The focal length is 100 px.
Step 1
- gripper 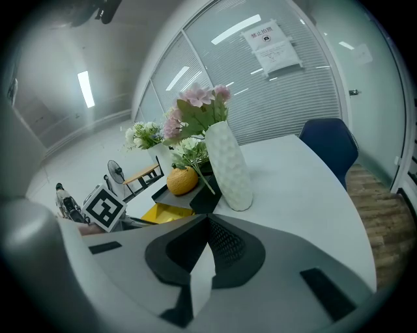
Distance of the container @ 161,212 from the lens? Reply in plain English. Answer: Measured from the camera, the container @ 161,212 is 32.0 cm away.
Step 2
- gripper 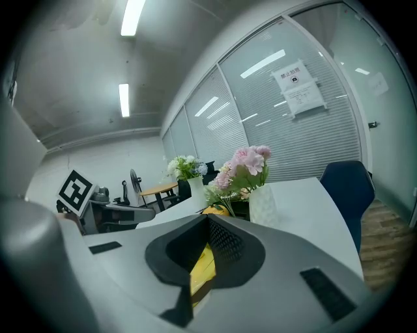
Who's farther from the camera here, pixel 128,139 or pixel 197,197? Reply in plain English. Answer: Depth comparison of pixel 128,139 and pixel 197,197: the farther is pixel 128,139.
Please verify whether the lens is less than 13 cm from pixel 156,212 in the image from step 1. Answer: no
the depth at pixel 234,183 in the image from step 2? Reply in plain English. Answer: The range from the camera to pixel 234,183 in the image from step 2 is 23.2 cm.
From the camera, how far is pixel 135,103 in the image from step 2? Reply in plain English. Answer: Seen from the camera, pixel 135,103 in the image from step 2 lies at a depth of 240.9 cm.
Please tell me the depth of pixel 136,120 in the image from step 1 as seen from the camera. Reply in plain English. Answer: Relative to the camera, pixel 136,120 in the image from step 1 sits at a depth of 273.9 cm.
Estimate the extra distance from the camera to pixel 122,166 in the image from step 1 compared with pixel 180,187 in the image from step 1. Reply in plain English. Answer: Behind pixel 180,187 in the image from step 1, at a greater camera distance, sits pixel 122,166 in the image from step 1, by 251.0 cm.
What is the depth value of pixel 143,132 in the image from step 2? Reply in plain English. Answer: Along the camera's viewing axis, pixel 143,132 in the image from step 2 is 341.0 cm out.
